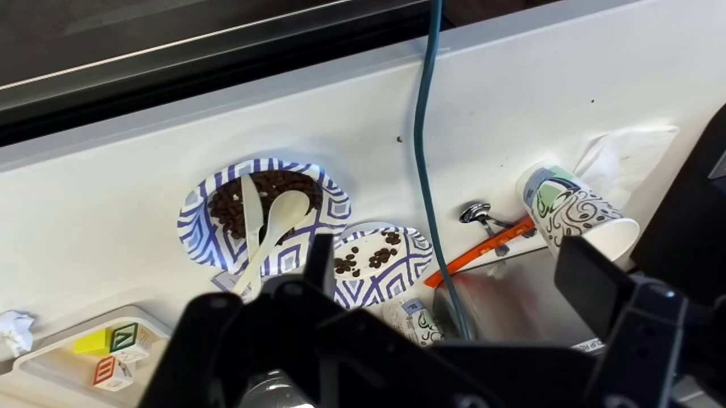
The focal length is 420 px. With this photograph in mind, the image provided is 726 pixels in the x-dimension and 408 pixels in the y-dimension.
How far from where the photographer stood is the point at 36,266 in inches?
15.06

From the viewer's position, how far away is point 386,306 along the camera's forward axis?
588 mm

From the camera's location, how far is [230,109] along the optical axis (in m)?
0.334

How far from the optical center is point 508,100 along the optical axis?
0.402 metres

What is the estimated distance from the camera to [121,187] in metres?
0.352

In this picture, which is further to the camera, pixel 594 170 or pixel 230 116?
pixel 594 170

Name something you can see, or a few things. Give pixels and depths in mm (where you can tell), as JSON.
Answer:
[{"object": "green-lettered cube", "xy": [129, 342], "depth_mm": 462}, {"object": "blue cable", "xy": [419, 130]}]

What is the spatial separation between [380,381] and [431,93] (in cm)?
32.6

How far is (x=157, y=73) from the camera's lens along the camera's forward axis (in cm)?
35.8

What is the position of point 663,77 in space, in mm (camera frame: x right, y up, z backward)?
(312, 134, -438)

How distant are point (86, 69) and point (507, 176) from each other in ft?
1.394

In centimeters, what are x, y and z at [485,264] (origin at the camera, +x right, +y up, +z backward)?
(17.1, -8.6, -60.1)

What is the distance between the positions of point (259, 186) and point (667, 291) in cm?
31.9

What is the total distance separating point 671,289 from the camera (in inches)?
4.54

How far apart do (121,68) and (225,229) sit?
165mm

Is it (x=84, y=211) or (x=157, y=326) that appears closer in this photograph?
(x=84, y=211)

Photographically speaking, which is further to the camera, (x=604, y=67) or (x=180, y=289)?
(x=180, y=289)

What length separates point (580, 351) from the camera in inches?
3.76
